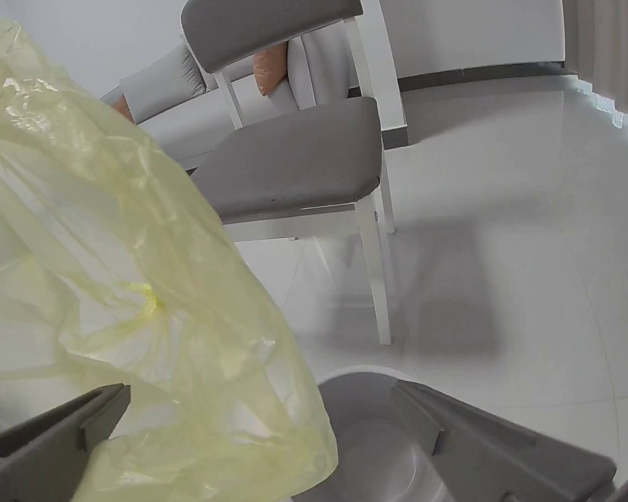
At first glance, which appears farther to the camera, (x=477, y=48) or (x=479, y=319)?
(x=477, y=48)

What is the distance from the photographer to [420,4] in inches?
49.98

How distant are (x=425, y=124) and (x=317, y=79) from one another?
1.988 ft

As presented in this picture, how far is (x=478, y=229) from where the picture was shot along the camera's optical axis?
0.801m

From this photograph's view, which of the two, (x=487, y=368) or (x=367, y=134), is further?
(x=487, y=368)

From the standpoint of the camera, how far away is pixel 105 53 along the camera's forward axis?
1.618m

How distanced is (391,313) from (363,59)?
1.910ft

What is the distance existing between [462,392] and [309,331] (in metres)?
0.382

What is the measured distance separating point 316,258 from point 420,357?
428mm

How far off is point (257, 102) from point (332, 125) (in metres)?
0.772

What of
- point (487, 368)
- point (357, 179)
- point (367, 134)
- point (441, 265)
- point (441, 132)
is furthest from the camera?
point (441, 132)

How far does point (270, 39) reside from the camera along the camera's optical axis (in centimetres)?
52.2

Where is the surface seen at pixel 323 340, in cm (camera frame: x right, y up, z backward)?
(2.7, -22.1, -69.9)

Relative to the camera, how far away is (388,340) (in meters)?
0.627

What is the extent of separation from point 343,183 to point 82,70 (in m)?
2.868

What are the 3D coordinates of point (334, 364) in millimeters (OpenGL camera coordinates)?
(53, -262, -647)

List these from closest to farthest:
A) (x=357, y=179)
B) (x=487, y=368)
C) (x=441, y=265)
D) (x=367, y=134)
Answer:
(x=357, y=179) < (x=367, y=134) < (x=487, y=368) < (x=441, y=265)

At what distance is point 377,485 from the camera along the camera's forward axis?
439mm

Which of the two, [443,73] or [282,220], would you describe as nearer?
[282,220]

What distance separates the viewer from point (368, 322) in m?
0.701

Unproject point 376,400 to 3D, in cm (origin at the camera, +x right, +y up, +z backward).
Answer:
(11.0, -24.5, -44.6)

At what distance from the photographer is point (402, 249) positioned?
83.1 cm

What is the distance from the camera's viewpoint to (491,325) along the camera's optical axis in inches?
23.73
